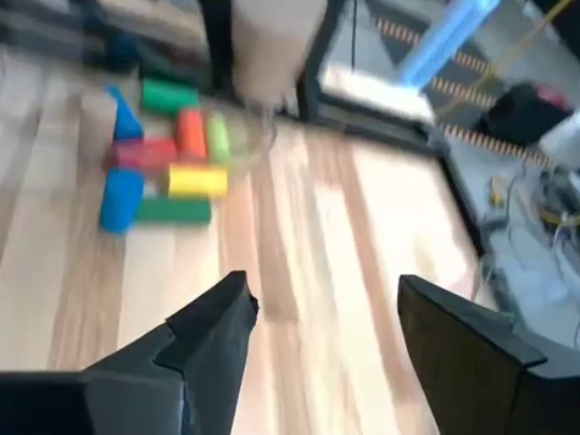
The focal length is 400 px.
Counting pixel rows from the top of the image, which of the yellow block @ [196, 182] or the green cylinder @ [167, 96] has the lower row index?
the green cylinder
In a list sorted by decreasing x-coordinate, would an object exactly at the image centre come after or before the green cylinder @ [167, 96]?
before
